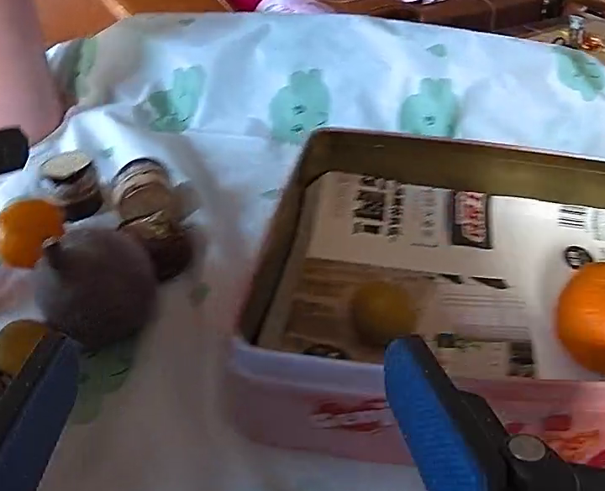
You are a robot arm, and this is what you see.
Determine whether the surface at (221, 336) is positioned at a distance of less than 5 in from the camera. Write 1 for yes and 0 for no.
0
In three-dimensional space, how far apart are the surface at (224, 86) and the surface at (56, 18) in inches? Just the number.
50.3
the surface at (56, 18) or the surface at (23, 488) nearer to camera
surface at (23, 488)
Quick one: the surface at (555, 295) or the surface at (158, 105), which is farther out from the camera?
surface at (158, 105)
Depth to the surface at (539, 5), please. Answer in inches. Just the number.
114.7
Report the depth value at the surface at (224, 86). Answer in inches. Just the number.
14.6
